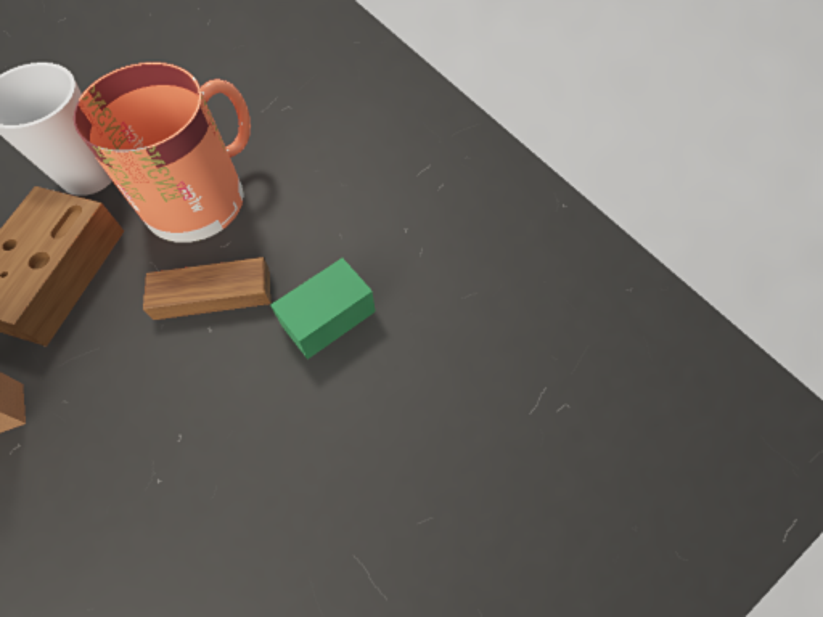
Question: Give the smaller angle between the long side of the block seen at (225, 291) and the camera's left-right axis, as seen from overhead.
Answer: 9 degrees

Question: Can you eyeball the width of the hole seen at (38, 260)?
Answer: 1.6 cm

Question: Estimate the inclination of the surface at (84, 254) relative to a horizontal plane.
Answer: 90 degrees

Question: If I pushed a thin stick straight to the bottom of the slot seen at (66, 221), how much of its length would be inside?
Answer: 0.6 cm

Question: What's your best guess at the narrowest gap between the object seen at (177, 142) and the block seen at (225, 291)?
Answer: 4.1 cm

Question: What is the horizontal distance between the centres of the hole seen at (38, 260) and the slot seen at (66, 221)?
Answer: 3.9 cm

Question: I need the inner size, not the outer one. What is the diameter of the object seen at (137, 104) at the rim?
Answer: 9.1 cm

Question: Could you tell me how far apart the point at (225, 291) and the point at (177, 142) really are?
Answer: 11.6 cm

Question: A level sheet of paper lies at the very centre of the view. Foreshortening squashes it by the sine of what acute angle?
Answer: 62 degrees

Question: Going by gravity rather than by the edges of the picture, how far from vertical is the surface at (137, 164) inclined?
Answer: 0 degrees

